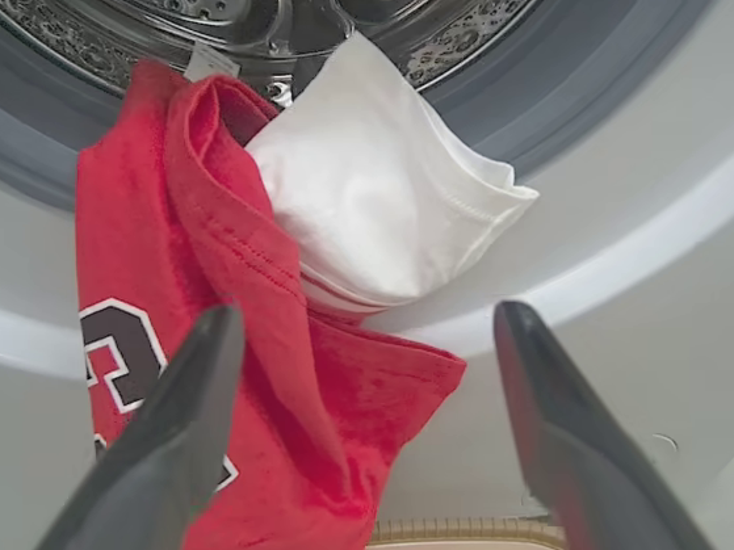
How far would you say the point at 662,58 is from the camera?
21.2cm

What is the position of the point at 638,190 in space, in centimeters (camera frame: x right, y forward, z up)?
(10.5, 24.7, 3.2)

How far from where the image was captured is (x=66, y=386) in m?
0.263

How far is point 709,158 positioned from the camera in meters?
0.241

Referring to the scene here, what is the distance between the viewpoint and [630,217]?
254 mm

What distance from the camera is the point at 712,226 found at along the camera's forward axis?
0.248 m

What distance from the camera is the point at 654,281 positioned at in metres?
0.264

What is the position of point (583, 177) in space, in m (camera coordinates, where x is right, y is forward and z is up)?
(0.081, 0.241, 0.036)

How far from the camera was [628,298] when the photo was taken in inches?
10.59

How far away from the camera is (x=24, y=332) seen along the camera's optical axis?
0.832ft
